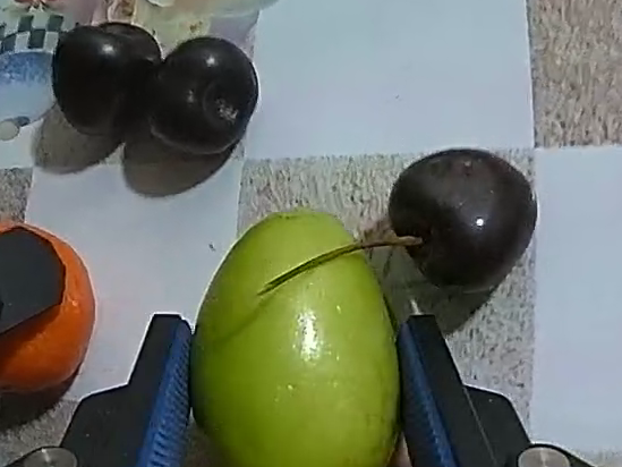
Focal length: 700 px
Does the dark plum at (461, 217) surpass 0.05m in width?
no

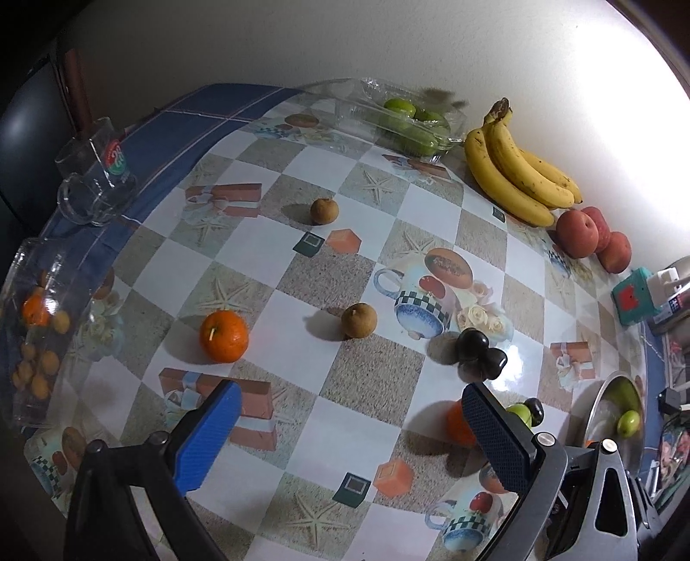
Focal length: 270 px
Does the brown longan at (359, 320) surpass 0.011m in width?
yes

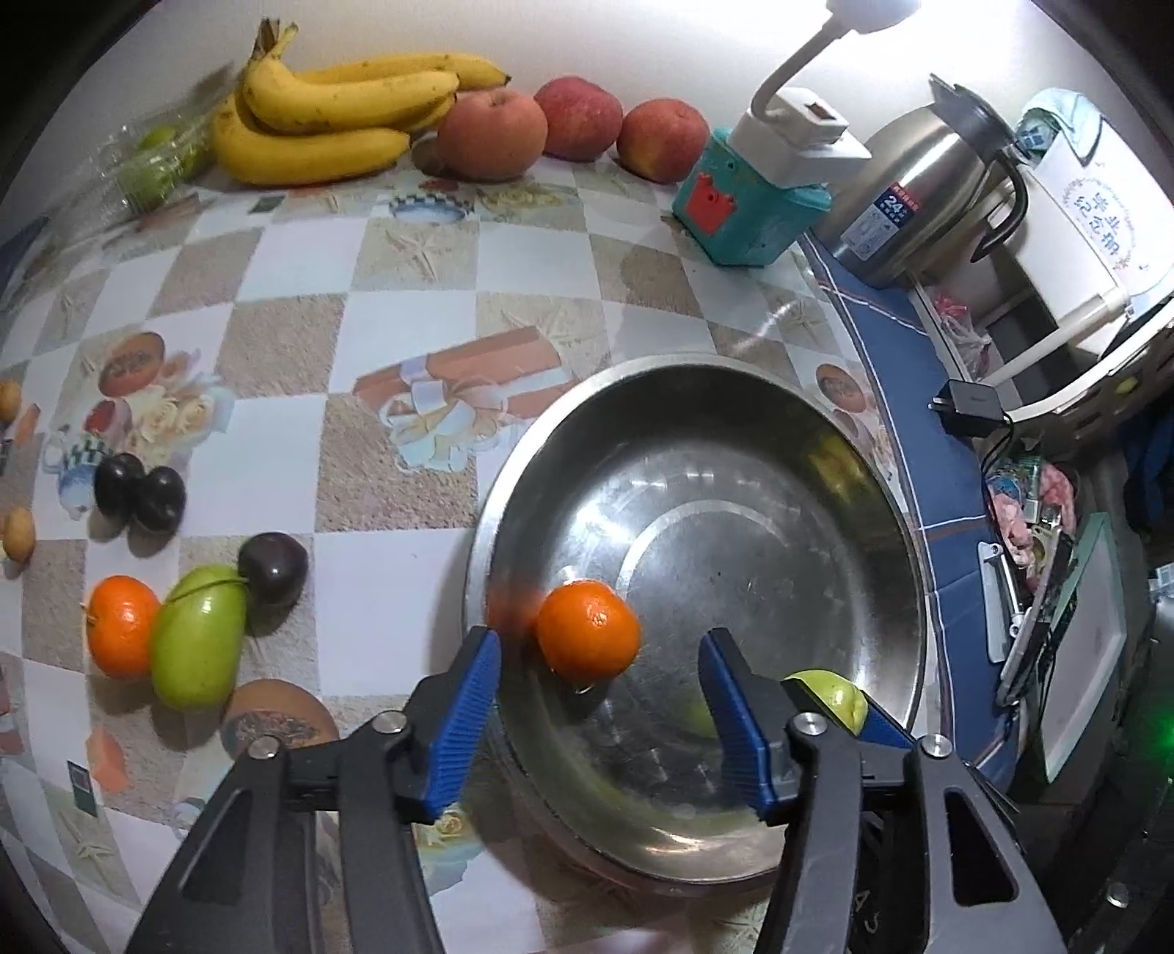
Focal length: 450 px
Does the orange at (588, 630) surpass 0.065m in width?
no

